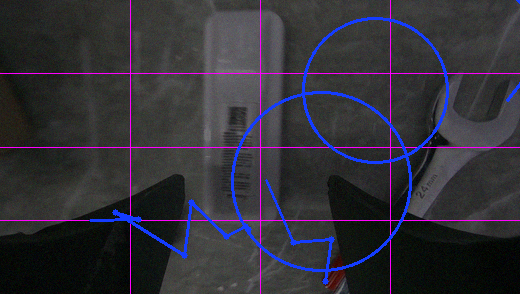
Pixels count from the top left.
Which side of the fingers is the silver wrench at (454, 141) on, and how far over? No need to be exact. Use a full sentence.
The TCP must translate sideways to align with the silver wrench at (454, 141), by 0.12 m to the right.
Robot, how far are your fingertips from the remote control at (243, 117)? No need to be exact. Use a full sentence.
The distance from the fingertips to the remote control at (243, 117) is 0.04 m.
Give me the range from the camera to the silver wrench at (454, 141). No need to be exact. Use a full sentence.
The photo places the silver wrench at (454, 141) at a depth of 0.16 m.
